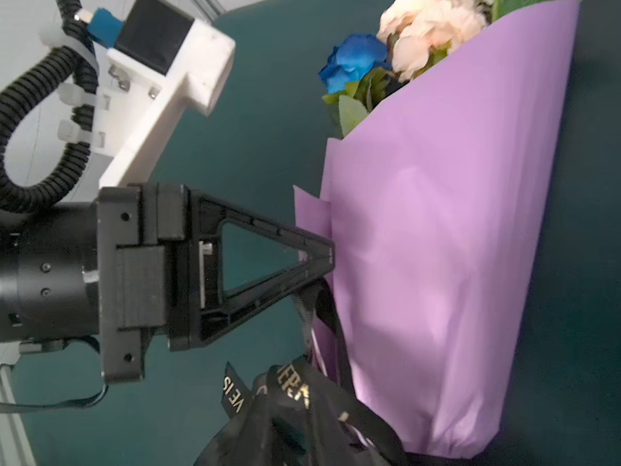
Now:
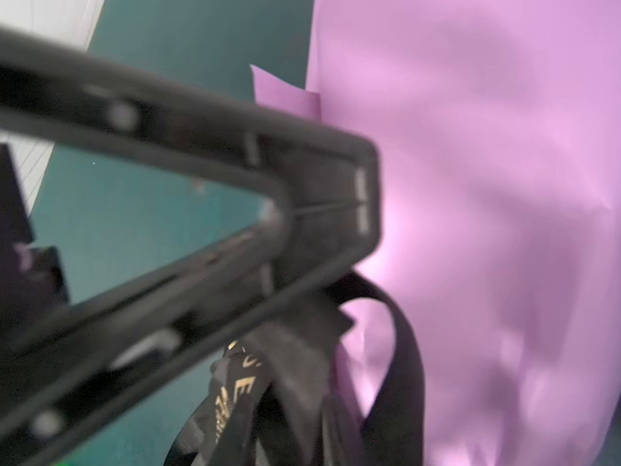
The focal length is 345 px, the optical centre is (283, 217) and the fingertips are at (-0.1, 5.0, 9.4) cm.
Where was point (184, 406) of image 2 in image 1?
[198, 443]
